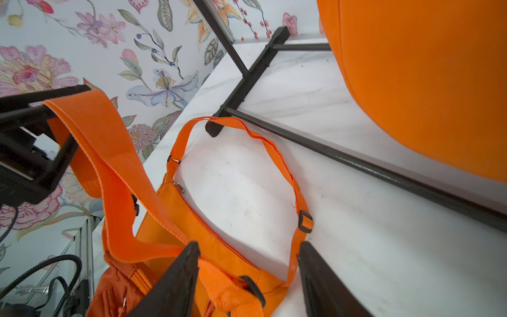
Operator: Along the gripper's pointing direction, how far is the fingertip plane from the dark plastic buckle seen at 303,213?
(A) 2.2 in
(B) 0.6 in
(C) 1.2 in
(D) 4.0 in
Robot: D
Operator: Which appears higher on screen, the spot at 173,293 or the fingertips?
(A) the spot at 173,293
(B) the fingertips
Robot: B
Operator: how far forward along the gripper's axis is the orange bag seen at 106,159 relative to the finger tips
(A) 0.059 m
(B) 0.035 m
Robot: A
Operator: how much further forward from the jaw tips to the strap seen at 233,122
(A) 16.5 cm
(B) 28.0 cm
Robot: B
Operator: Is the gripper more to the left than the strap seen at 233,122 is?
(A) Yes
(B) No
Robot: B
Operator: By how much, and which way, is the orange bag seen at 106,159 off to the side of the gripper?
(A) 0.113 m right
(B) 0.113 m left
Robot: B
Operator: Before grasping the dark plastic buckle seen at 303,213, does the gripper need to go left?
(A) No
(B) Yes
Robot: A
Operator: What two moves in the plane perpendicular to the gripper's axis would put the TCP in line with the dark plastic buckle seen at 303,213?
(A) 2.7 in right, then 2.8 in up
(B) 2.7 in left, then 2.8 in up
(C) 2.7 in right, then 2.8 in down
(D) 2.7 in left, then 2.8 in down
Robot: C
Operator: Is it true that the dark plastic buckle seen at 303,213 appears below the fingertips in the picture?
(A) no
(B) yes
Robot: A
